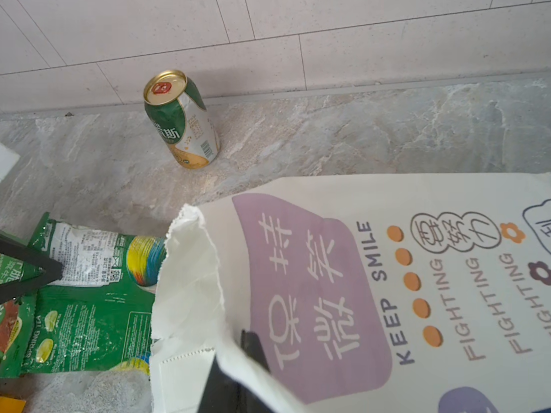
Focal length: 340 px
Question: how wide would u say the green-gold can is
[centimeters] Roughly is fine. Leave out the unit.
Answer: 6

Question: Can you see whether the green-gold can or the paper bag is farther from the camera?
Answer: green-gold can

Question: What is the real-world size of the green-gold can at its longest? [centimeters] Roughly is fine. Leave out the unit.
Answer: 12

